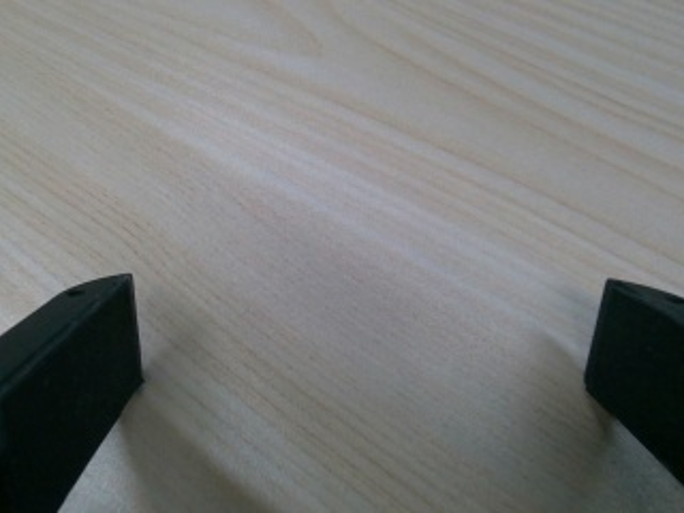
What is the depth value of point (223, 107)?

5.1 inches

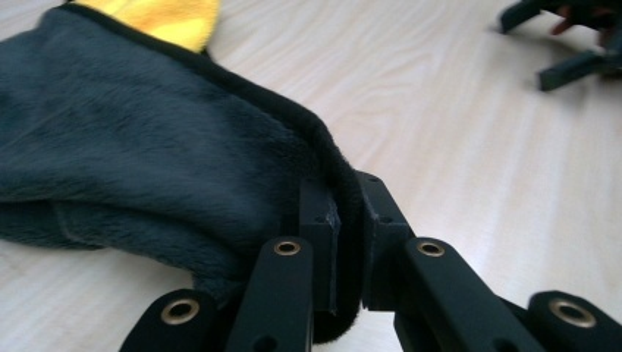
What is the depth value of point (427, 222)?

7.5 inches

